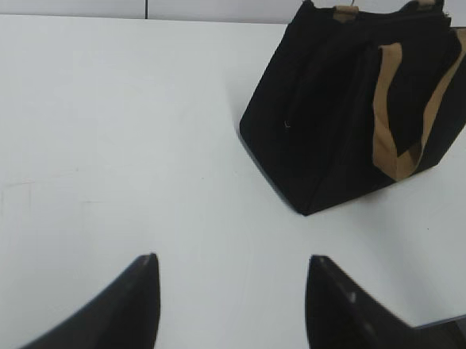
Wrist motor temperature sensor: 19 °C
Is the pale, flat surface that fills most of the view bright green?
No, it is white or light grey.
Is the fingertip distance to the spot at (344, 119) shorter than 400 mm? (yes/no)
Yes
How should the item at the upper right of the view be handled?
It should be grasped gently by an edge and lifted slowly, as it may be flexible.
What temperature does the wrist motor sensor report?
The wrist motor sensor reports a temperature of 19 °C.
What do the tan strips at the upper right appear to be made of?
They appear to be made of fabric or a similar flexible material.
